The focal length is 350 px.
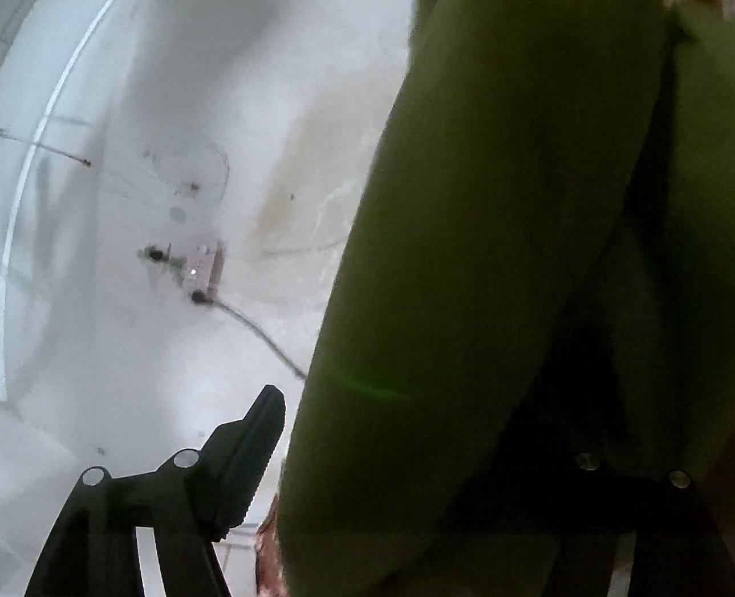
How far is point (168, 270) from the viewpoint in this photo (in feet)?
2.716

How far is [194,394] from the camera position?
90.3cm

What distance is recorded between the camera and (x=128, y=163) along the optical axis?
74.4cm

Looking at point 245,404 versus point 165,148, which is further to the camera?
point 245,404

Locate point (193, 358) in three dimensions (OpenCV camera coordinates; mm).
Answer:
(-486, 165, 883)

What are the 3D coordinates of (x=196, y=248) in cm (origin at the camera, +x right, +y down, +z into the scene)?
(-43.9, -12.9, 82.0)

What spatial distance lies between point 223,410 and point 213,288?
35.6cm

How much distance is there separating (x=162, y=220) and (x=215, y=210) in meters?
0.156

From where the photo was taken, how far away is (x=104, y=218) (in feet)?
2.504

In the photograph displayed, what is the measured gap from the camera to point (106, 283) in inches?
31.68

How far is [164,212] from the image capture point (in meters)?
0.798

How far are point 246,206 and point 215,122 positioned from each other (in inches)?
9.80

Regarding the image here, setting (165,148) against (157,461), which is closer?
(165,148)

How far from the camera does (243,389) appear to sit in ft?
3.009

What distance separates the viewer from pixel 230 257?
847mm

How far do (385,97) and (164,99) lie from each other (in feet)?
1.971

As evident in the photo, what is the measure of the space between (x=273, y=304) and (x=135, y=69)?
81.9 centimetres

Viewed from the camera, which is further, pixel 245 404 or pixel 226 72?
pixel 245 404

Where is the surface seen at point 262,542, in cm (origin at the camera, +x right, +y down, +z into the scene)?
(-36.9, 82.8, 95.1)

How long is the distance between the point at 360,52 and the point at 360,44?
27 mm

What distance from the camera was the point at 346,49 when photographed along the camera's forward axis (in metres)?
0.757
